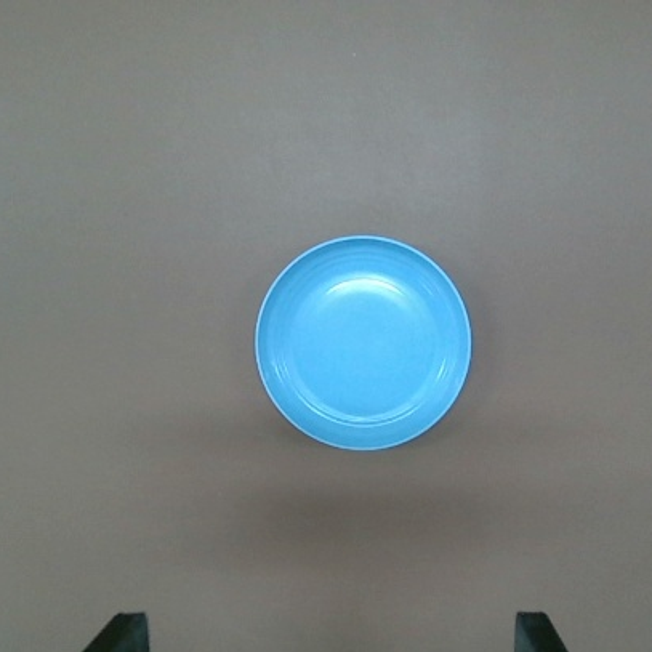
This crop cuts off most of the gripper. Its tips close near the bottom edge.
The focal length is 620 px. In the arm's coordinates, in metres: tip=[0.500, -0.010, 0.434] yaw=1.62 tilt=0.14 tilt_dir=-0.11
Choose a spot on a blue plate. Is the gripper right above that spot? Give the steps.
Blue plate: pixel (362, 335)
Spot straight below the gripper: (372, 355)
Error right in the picture ≈ -0.008 m
Error up in the picture ≈ 0.018 m
Picture right, in the arm's axes = (cos(yaw), sin(yaw)) = (cos(1.62), sin(1.62)) = (-0.049, 0.999)
Picture up, in the arm's axes = (-sin(yaw), cos(yaw)) = (-0.999, -0.049)
Move = error right * picture right + error up * picture up = -0.008 * (-0.049, 0.999) + 0.018 * (-0.999, -0.049) = (-0.018, -0.009) m
Target = tip + move = (0.500, -0.010) + (-0.018, -0.009) = (0.482, -0.019) m
Distance to move = sqrt((-0.018)^2 + (-0.009)^2) = 0.02012 m
Lined up (within 0.02 m)? 0.02012 >= 0.02, so no
